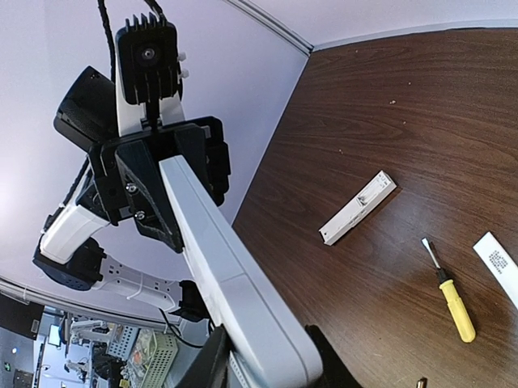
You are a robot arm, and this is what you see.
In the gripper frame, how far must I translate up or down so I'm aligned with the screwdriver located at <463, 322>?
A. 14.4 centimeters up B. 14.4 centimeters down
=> B. 14.4 centimeters down
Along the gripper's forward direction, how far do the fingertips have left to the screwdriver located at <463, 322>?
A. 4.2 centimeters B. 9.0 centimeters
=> B. 9.0 centimeters
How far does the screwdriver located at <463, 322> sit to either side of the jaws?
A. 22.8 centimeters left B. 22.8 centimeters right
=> B. 22.8 centimeters right
